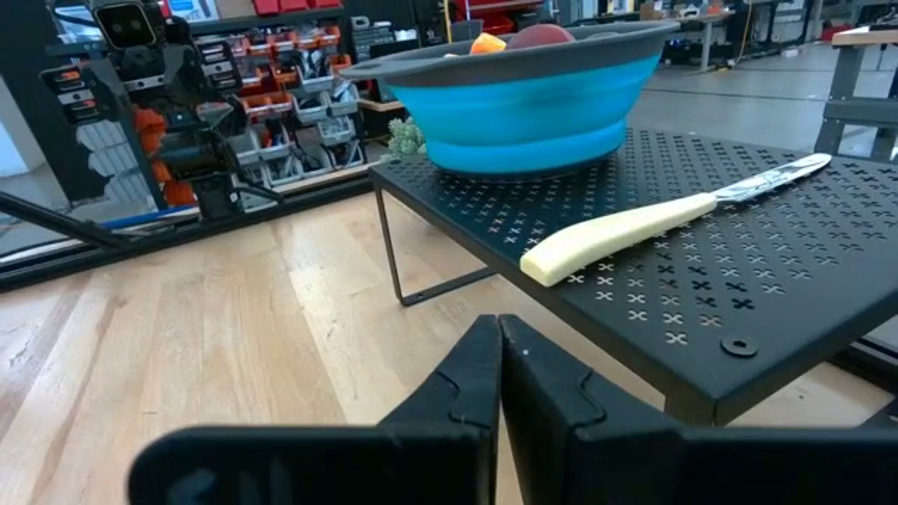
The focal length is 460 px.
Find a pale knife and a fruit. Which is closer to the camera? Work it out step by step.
Pale knife: pixel (597, 237), depth ≈ 19.1 cm
Fruit: pixel (540, 34), depth ≈ 24.6 cm
Depths: 19.1 < 24.6
Closer: pale knife
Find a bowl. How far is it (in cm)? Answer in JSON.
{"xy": [519, 111], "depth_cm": 25.1}
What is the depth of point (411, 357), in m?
0.373
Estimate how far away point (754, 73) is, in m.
5.426
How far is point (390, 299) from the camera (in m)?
0.454
